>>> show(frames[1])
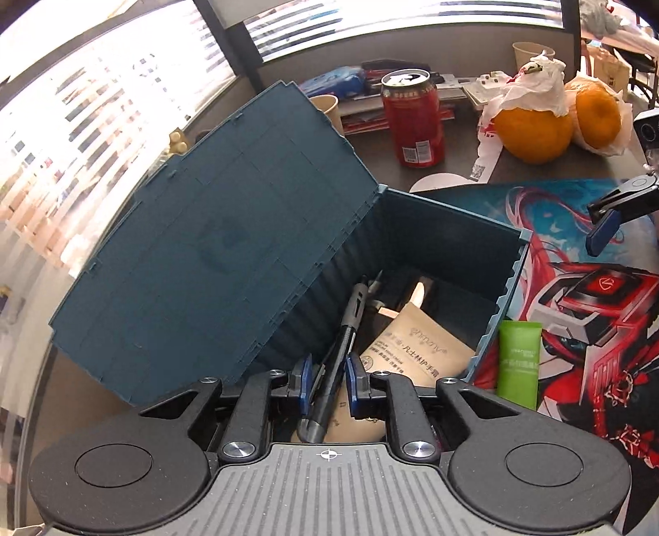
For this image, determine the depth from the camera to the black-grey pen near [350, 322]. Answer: 21.3 centimetres
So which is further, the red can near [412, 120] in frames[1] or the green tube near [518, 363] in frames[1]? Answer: the red can
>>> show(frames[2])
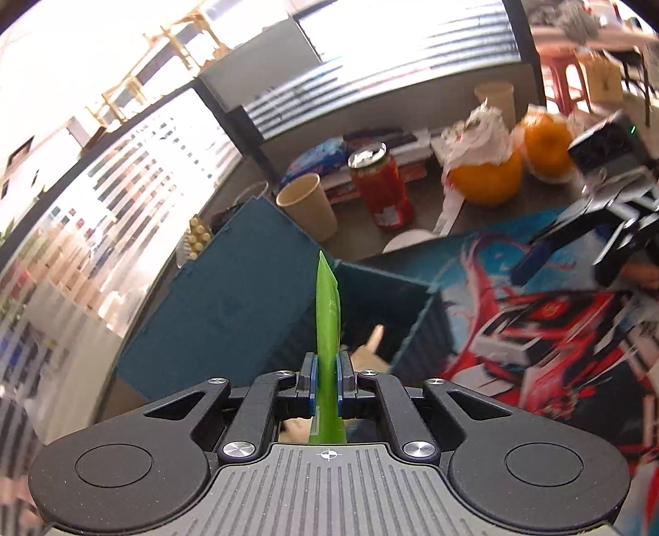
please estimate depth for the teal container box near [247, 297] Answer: 26.5 centimetres
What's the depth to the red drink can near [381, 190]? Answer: 39.5 centimetres
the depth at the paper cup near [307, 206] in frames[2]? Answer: 45.7 centimetres
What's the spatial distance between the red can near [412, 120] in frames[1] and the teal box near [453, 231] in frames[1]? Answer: 17.7 centimetres
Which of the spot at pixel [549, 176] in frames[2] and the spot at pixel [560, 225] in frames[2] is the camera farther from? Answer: the spot at pixel [549, 176] in frames[2]
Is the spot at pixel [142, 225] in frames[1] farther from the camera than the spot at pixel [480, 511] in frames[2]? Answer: yes
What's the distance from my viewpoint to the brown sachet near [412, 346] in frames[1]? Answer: 18.3 centimetres
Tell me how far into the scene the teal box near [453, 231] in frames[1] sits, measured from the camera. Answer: 19.7 centimetres
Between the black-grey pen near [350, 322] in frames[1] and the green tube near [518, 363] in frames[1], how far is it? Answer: 13.1 centimetres
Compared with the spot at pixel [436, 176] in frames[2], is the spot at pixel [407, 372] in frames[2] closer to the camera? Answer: yes
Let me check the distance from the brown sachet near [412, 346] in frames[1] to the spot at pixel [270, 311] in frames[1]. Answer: 8.9 centimetres
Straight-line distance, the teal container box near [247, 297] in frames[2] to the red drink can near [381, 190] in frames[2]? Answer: 23.7 centimetres
